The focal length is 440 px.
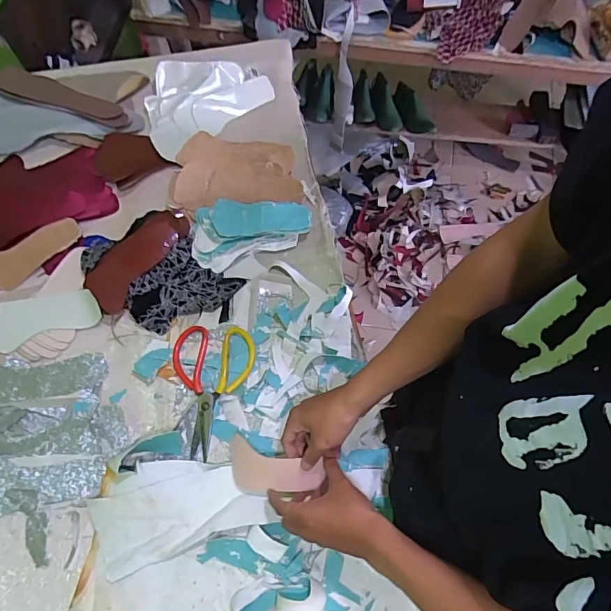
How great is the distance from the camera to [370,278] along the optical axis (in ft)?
5.243

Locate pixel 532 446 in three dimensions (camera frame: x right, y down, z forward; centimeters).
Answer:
(14.8, 9.3, 26.7)

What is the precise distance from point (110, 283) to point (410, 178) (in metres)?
1.348

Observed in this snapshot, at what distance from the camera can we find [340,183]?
1752 mm

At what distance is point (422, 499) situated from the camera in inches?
17.20

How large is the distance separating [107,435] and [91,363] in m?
0.122

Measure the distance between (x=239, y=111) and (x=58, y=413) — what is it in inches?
24.31

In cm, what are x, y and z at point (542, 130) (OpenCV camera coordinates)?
(81.4, -58.6, 152.7)

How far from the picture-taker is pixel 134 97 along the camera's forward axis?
887mm

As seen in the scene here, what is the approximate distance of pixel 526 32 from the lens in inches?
44.32

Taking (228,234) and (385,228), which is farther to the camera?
(385,228)

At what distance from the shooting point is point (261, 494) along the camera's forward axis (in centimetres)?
60.0

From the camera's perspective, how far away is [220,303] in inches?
28.52

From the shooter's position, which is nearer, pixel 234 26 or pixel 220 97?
pixel 220 97

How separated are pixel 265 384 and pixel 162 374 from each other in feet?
0.522

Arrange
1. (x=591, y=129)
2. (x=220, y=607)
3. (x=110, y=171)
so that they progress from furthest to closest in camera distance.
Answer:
(x=110, y=171) → (x=220, y=607) → (x=591, y=129)

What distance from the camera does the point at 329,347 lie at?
2.252 ft

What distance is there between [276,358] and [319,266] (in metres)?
0.181

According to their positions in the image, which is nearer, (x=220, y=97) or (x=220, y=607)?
(x=220, y=607)

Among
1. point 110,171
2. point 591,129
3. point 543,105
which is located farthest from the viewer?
point 543,105

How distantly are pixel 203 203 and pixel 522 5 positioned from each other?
3.095ft

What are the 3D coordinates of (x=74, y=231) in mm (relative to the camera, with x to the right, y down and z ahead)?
(-383, -117, 778)

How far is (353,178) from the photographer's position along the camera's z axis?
1767 mm
